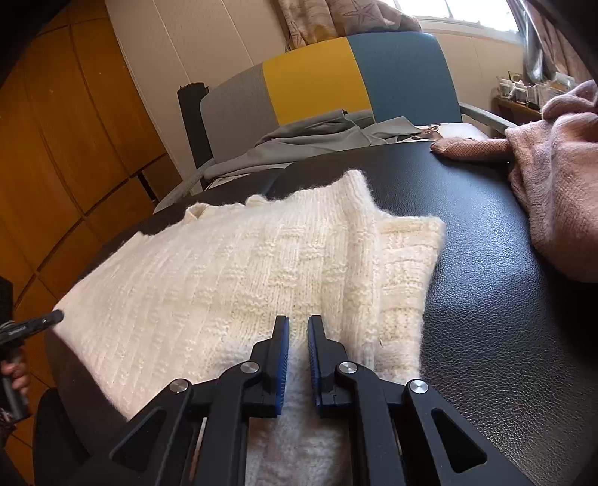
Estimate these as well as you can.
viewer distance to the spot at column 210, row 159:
1088 mm
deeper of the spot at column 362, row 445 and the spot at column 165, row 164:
the spot at column 165, row 164
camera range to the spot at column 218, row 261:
172 mm
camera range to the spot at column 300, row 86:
717 mm
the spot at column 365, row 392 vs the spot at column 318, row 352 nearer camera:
the spot at column 365, row 392
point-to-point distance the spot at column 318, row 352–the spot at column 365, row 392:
28 mm
